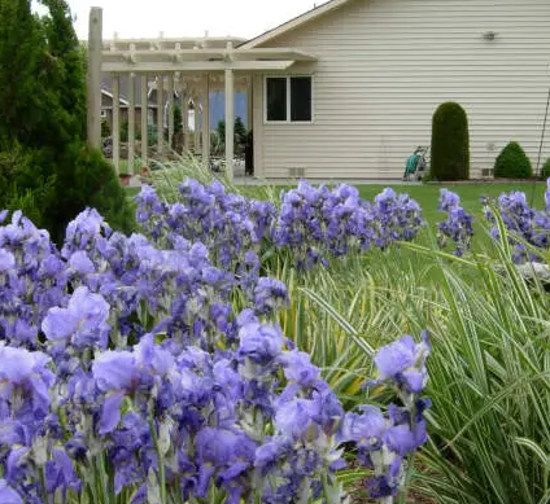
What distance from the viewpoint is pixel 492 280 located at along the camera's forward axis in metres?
3.49

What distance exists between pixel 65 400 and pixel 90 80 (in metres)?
7.53

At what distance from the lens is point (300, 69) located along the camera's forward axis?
25469 millimetres

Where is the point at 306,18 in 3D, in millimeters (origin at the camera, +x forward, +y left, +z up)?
(24894, -677, 4983)

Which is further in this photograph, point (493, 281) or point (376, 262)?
point (376, 262)

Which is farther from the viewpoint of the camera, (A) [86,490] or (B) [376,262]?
(B) [376,262]

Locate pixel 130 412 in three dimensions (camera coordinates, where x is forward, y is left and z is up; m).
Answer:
(1.79, 0.22, -0.25)

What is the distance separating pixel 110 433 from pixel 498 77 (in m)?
24.3

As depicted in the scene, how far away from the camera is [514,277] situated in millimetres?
3573

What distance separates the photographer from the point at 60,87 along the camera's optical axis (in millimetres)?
7610

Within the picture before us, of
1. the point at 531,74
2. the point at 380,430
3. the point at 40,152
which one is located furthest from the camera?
the point at 531,74

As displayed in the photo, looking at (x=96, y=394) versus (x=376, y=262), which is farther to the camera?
(x=376, y=262)

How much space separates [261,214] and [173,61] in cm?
1911

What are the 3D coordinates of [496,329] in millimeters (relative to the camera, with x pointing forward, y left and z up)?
(3379, -645, -227)

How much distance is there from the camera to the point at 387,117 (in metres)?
25.5

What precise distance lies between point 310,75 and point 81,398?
2419 centimetres

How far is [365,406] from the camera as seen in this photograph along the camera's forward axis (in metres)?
1.73

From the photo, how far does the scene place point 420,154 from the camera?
24.9 m

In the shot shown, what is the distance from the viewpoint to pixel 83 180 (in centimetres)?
691

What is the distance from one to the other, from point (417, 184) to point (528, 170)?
7.74ft

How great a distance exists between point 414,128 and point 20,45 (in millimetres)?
19264

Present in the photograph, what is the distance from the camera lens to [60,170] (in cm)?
682

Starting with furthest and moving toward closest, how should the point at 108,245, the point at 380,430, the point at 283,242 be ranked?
the point at 283,242
the point at 108,245
the point at 380,430
